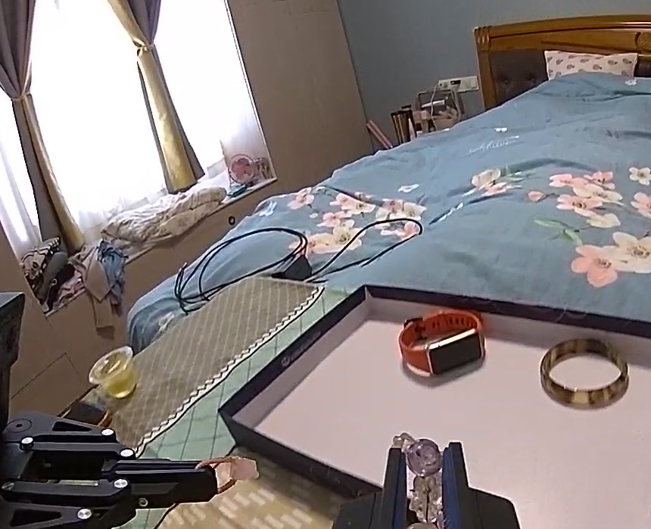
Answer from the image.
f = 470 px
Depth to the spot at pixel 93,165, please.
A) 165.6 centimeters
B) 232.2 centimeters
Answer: B
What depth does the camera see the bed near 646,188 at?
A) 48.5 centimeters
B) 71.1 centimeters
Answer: B
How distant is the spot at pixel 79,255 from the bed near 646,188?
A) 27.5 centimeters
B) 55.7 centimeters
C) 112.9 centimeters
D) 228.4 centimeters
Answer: D
